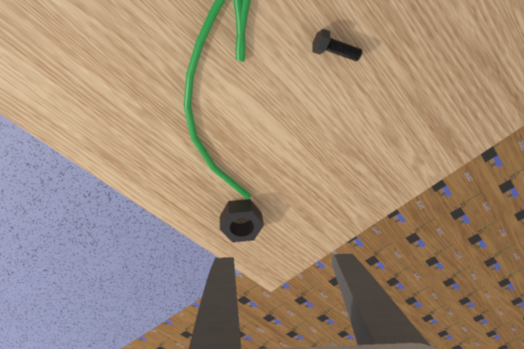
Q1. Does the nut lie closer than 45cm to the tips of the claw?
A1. yes

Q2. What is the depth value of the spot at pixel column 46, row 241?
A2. 38.0cm

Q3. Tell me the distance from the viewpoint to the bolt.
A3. 26.4cm

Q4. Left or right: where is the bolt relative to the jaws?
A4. right

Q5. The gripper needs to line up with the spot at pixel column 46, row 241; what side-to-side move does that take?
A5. 21.1cm left

